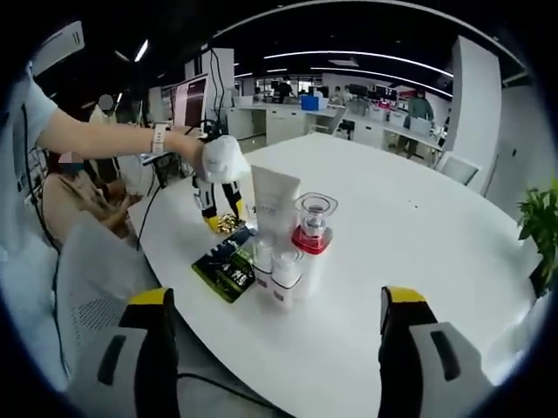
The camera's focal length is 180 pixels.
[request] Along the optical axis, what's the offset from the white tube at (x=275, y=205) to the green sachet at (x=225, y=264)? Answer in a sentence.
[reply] In this image, the green sachet at (x=225, y=264) is behind the white tube at (x=275, y=205) by roughly 11.2 cm.
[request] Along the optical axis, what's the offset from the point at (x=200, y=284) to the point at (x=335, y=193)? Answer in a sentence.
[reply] In this image, the point at (x=335, y=193) is behind the point at (x=200, y=284) by roughly 23.6 cm.
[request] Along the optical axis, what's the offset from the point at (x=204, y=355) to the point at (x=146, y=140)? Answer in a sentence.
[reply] In this image, the point at (x=146, y=140) is behind the point at (x=204, y=355) by roughly 6.9 cm.
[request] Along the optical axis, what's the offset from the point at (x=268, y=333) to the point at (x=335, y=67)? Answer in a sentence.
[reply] In this image, the point at (x=335, y=67) is behind the point at (x=268, y=333) by roughly 372.2 cm.
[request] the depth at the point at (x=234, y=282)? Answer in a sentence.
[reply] The camera is separated from the point at (x=234, y=282) by 27.6 cm.
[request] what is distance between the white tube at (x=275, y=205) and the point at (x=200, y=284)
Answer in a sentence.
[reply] From the white tube at (x=275, y=205) to the point at (x=200, y=284) it is 19.6 cm.
